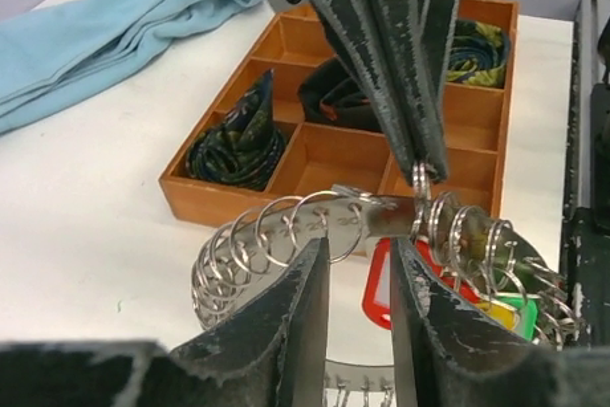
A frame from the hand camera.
| lateral gap from the gripper to the wooden tray seen at (324, 155) (inches) | left: 1.3 |
| the wooden tray seen at (324, 155) forward offset from fingertips along the approach axis (inches) | 9.0 |
